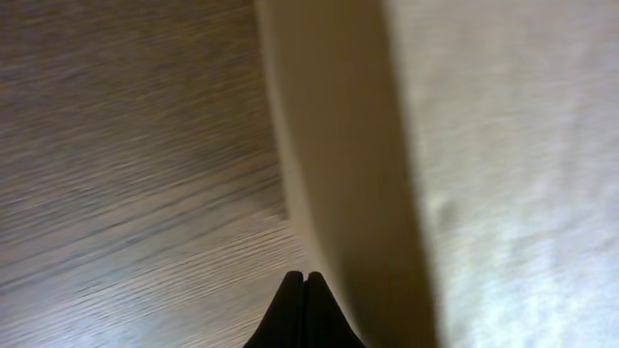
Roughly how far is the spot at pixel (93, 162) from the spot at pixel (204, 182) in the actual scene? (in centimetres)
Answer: My estimate is 4.7 centimetres.
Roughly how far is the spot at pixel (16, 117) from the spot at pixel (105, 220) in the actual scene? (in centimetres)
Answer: My estimate is 5.3 centimetres.
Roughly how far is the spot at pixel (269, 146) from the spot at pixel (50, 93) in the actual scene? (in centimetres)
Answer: My estimate is 9.2 centimetres.
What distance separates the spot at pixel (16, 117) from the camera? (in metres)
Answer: 0.125 metres.
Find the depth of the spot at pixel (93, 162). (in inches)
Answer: Estimated at 5.4 inches.
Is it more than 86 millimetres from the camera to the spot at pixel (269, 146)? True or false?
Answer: True
